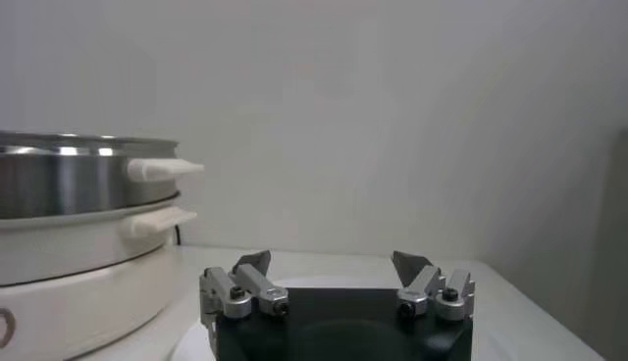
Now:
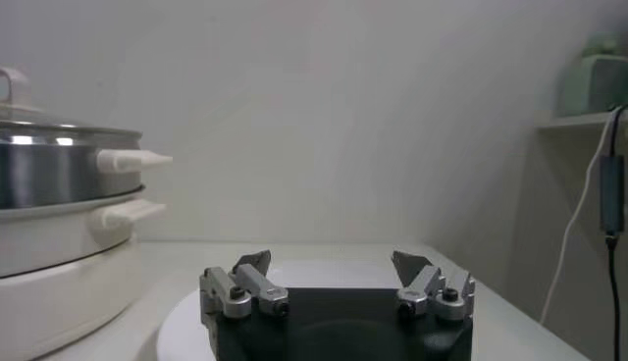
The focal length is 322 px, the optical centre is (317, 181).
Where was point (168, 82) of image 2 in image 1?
[212, 92]
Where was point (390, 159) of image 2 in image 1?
[438, 167]
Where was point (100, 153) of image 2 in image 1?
[131, 162]
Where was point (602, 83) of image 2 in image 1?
out of view
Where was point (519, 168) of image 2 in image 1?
[596, 178]
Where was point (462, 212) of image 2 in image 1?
[523, 227]
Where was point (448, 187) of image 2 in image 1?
[506, 199]
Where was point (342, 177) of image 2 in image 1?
[385, 185]
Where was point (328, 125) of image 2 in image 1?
[370, 131]
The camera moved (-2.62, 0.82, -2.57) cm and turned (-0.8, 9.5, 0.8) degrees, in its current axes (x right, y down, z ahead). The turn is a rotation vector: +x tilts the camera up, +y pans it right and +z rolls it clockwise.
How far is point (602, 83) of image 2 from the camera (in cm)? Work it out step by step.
Match in image 1: out of view, so can't triangulate
Depth by eye ≈ 70.0 cm
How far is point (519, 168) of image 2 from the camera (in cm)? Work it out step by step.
Match in image 1: (596, 178)
Lens distortion: small
Without the rotation = (596, 178) rotated by (0.8, -9.5, -0.8) degrees = (514, 171)
Parallax in x = 514 - 519 = -5 px, too small to triangulate
Depth by eye ≈ 75.8 cm
